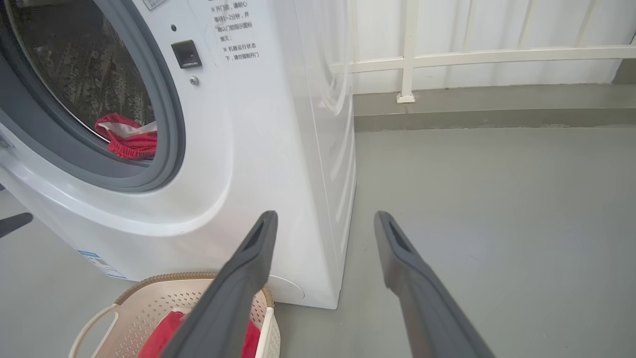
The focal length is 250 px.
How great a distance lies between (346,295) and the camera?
0.479 metres

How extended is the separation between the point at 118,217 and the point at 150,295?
150 mm

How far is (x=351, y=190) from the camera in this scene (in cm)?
60.6

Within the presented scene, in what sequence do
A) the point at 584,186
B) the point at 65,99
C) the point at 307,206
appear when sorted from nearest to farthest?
the point at 307,206
the point at 65,99
the point at 584,186

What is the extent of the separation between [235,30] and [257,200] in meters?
0.173

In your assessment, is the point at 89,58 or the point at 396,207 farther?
the point at 396,207

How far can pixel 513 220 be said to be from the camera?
0.561 m

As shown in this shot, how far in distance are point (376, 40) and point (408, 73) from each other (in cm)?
17.3

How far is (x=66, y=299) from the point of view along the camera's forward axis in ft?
1.874

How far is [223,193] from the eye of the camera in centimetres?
29.4

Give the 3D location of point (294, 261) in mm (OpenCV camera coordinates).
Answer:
(-33, 118, 353)

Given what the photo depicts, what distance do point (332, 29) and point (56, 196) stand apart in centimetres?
51.8

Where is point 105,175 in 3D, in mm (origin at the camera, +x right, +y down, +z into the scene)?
(-321, -8, 358)

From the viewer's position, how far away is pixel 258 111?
21.1 centimetres

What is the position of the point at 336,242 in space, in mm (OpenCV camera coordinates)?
(31, 104, 408)

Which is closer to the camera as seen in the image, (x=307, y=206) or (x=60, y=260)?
(x=307, y=206)

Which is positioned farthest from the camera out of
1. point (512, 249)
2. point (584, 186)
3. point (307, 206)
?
point (584, 186)

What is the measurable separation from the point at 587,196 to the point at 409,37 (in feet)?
2.247

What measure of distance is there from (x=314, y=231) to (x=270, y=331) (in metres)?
0.155

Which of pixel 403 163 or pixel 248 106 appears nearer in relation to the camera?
pixel 248 106

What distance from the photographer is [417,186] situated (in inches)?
27.28

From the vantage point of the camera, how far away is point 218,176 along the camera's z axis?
0.957 ft

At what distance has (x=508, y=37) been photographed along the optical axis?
81.8 centimetres
